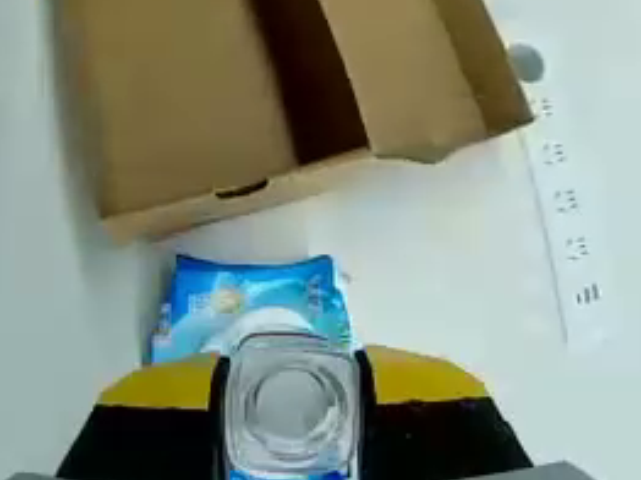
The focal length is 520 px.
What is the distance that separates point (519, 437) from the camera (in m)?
0.372

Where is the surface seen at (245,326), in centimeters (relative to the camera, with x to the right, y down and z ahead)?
(-4.3, 5.3, 30.3)

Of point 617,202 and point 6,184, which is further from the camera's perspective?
point 617,202

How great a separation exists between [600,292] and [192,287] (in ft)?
1.097

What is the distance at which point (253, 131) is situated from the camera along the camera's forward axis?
35.5 cm

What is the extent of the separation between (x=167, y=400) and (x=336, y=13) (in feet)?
0.869

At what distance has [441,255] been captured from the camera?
0.375 m

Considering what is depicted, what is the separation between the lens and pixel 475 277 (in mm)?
379

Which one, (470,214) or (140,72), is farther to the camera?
(470,214)

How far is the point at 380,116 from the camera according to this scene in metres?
0.292

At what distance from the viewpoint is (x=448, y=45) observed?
15.31 inches

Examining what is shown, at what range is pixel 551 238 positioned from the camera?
0.397 metres

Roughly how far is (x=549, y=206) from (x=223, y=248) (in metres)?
0.263

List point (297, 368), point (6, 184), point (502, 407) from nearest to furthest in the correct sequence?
point (297, 368)
point (6, 184)
point (502, 407)

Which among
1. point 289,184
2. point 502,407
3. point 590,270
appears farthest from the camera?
point 590,270

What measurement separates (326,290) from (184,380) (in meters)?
0.216

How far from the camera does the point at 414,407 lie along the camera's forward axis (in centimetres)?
9.3

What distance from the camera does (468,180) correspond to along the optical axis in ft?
1.274

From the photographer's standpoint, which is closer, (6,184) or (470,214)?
(6,184)

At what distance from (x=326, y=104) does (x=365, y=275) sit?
0.122 metres

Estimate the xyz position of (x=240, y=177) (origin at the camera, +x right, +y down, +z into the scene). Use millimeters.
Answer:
(-54, -42, 349)

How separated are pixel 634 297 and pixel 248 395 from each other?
1.389 feet

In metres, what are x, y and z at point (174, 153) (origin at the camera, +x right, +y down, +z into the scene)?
(-0.100, -0.058, 0.341)
